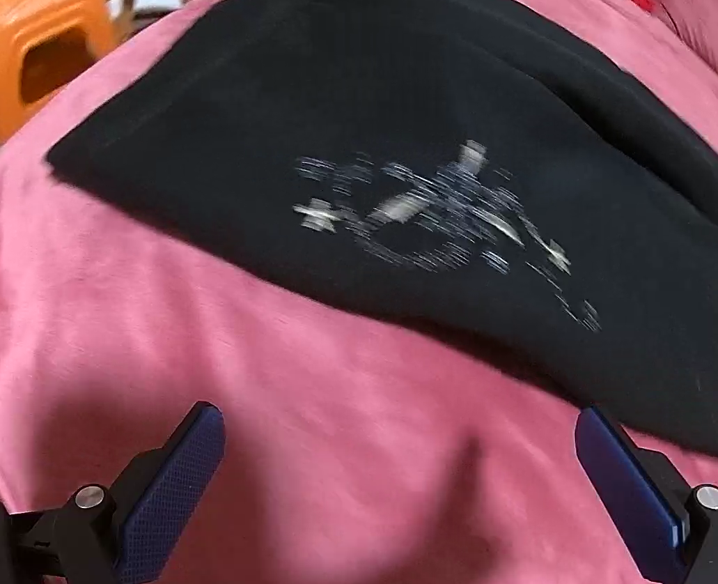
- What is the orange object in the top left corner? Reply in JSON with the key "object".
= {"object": "plastic stool"}
- What's the 3D distance the spot at 714,17 to the spot at pixel 205,371 (cm)? Number only.
= 200.6
- The pink blanket at 88,366 to the spot at pixel 338,555, how far (cm)? Number only.
= 9.6
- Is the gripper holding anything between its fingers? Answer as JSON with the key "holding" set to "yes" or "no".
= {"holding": "no"}
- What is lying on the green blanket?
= The blanket is pink; a dark cloth lies on it.
- Would the spot at 714,17 be farther from the viewpoint than the pale printed design at 442,219?
= yes
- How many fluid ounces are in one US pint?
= 16 fluid ounces
